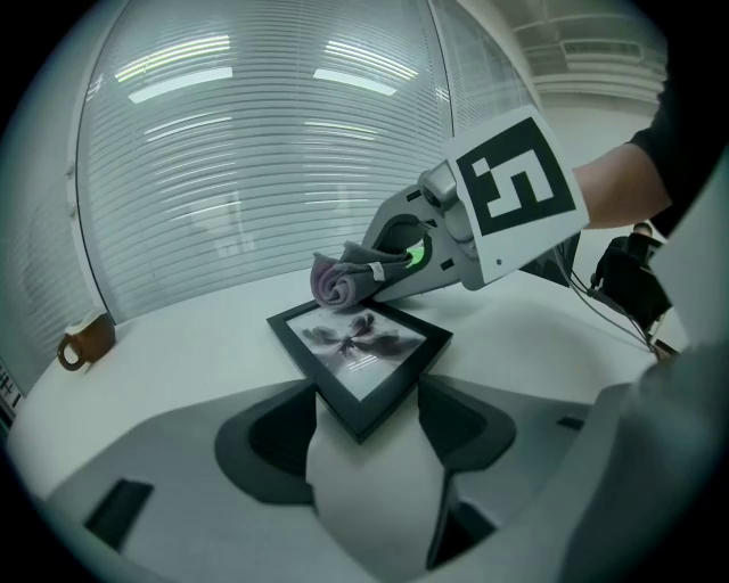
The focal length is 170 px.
[request] How much farther away does pixel (334, 136) sit than pixel (447, 239)?
A) 8.7 cm B) 19.1 cm C) 4.0 cm D) 1.8 cm
[reply] B) 19.1 cm
[request] Which lies at a shorter distance from the camera: pixel (396, 342) or pixel (289, 412)?
A) pixel (289, 412) B) pixel (396, 342)
[reply] A) pixel (289, 412)
[request] Is pixel (297, 264) more remote from the camera than pixel (425, 369)?
A) No B) Yes
[reply] B) Yes
